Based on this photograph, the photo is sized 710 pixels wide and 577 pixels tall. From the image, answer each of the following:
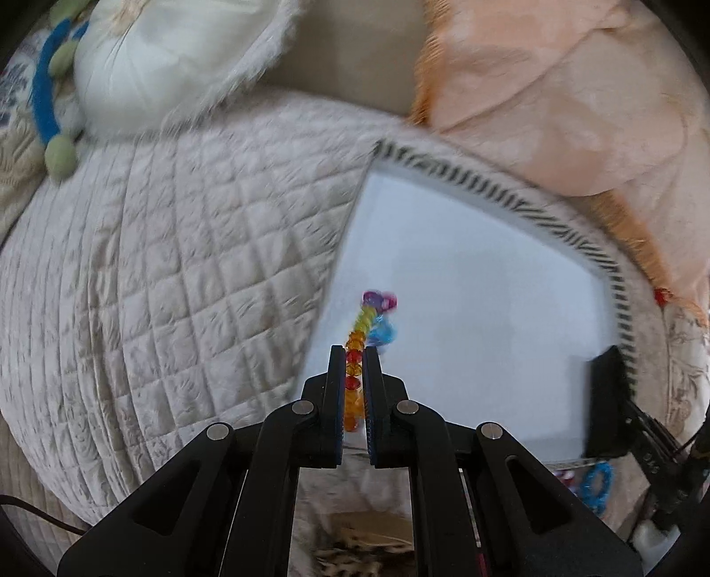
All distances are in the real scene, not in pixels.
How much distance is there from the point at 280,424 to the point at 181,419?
0.379 feet

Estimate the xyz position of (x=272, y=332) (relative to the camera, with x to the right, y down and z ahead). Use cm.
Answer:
(-5.0, 2.6, 16.8)

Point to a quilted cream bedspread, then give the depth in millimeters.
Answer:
[155,266], 170 millimeters

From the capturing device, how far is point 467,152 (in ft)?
0.960

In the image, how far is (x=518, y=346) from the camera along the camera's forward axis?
18.5 centimetres

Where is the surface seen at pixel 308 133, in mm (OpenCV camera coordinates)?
(-46, -168, 257)

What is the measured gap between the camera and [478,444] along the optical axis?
5.9 centimetres

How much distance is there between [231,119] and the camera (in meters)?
0.252

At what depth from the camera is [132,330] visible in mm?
147

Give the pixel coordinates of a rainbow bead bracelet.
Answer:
(362, 329)

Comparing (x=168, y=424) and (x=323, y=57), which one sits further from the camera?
(x=323, y=57)

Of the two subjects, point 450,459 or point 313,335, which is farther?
point 313,335

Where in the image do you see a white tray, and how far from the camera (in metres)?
[488, 302], 0.196 metres

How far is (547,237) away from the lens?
0.237 metres

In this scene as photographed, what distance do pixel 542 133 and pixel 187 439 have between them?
45.3cm

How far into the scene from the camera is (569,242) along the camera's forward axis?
0.762 feet

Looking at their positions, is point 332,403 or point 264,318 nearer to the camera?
point 332,403

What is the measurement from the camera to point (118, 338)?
0.141 m

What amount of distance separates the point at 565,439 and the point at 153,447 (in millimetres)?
314

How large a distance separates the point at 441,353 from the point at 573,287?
0.193 meters
